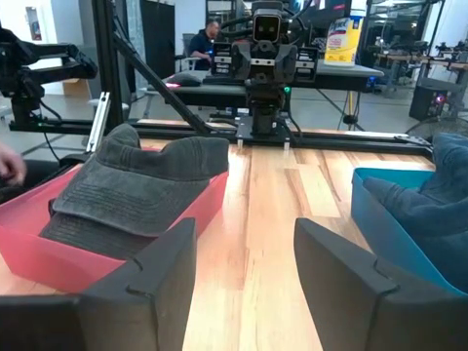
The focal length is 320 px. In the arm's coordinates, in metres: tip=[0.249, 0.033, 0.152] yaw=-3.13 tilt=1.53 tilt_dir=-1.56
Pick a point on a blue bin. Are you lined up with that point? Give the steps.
Blue bin: pixel (391, 243)
Spot straight below the gripper: below the image
Offset right in the image ≈ 0.175 m
Offset up in the image ≈ 0.182 m
Image right, in the arm's axes = (cos(yaw), sin(yaw)) = (cos(-3.13), sin(-3.13)) = (-1.000, -0.012)
Image up, in the arm's axes = (-sin(yaw), cos(yaw)) = (0.012, -1.000)
Move = offset right · image right + offset up · image up = 0.175 · (-1.000, -0.012) + 0.182 · (0.012, -1.000) = (-0.173, -0.184) m
New position = tip + move = (0.249, 0.033) + (-0.173, -0.184) = (0.076, -0.151) m
Distance to move = √((-0.173)² + (-0.184)²) = 0.253 m
Lined up (within 0.02 m)? 0.253 ≥ 0.02, so no
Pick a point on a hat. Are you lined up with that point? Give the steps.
Hat: pixel (465, 215)
Spot straight below the gripper: below the image
Offset right in the image ≈ 0.231 m
Offset up in the image ≈ 0.169 m
Image right, in the arm's axes = (cos(yaw), sin(yaw)) = (cos(-3.13), sin(-3.13)) = (-1.000, -0.012)
Image up, in the arm's axes = (-sin(yaw), cos(yaw)) = (0.012, -1.000)
Move = offset right · image right + offset up · image up = 0.231 · (-1.000, -0.012) + 0.169 · (0.012, -1.000) = (-0.229, -0.172) m
New position = tip + move = (0.249, 0.033) + (-0.229, -0.172) = (0.020, -0.139) m
Distance to move = √((-0.229)² + (-0.172)²) = 0.286 m
Lined up (within 0.02 m)? 0.286 ≥ 0.02, so no
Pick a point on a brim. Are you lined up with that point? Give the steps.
Brim: pixel (134, 201)
Spot straight below the gripper: below the image
Offset right in the image ≈ -0.094 m
Offset up in the image ≈ 0.193 m
Image right, in the arm's axes = (cos(yaw), sin(yaw)) = (cos(-3.13), sin(-3.13)) = (-1.000, -0.012)
Image up, in the arm's axes = (-sin(yaw), cos(yaw)) = (0.012, -1.000)
Move = offset right · image right + offset up · image up = -0.094 · (-1.000, -0.012) + 0.193 · (0.012, -1.000) = (0.096, -0.192) m
New position = tip + move = (0.249, 0.033) + (0.096, -0.192) = (0.345, -0.159) m
Distance to move = √(0.096² + (-0.192)²) = 0.215 m
Lined up (within 0.02 m)? 0.215 ≥ 0.02, so no
